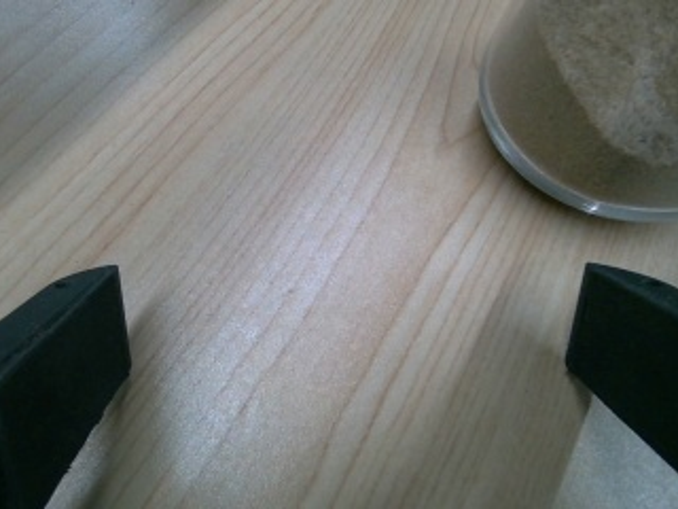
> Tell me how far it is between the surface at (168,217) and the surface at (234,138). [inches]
Around 1.1 inches
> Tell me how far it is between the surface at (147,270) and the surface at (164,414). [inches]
Around 1.3 inches
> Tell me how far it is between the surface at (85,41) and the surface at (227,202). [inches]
Around 3.0 inches
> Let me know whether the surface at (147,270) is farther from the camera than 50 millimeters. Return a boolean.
True
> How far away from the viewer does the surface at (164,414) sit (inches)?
Around 3.6 inches
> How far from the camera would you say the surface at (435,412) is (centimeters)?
Around 9.5 centimeters
